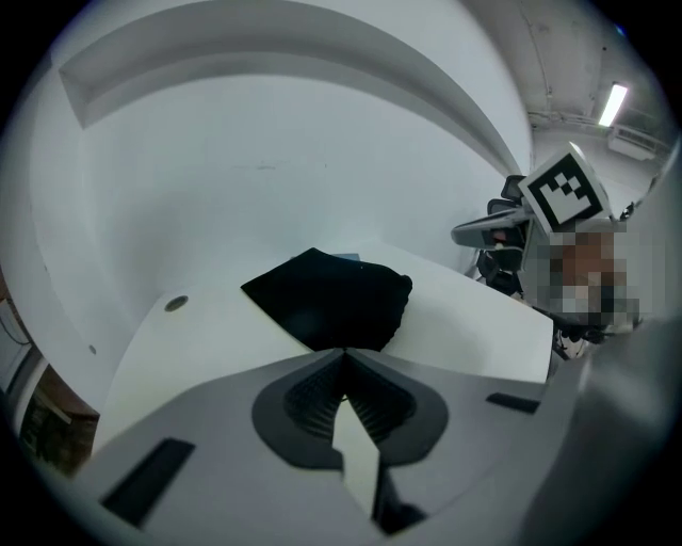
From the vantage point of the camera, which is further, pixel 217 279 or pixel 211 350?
pixel 217 279

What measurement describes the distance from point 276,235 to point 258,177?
6.37 inches

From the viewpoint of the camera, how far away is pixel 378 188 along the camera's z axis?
0.515 m

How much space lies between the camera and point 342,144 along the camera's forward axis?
399 millimetres

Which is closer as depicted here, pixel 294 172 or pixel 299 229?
pixel 294 172

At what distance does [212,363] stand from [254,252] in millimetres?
306

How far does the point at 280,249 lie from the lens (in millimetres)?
452

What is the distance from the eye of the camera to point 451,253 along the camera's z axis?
3.104 feet

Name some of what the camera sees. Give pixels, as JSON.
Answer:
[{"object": "bag", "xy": [327, 300]}]

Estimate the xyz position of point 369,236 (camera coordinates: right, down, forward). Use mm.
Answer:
(97, -134, 579)

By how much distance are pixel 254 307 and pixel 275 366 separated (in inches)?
10.30

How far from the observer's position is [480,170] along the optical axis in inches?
30.85

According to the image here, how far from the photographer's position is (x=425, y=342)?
236 millimetres

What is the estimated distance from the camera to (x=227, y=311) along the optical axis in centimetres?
28.3

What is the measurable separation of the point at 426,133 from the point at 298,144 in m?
0.544

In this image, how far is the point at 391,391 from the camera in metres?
0.063

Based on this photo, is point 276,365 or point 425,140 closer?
point 276,365

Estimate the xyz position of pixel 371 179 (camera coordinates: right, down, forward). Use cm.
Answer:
(9.5, -31.0, 48.9)
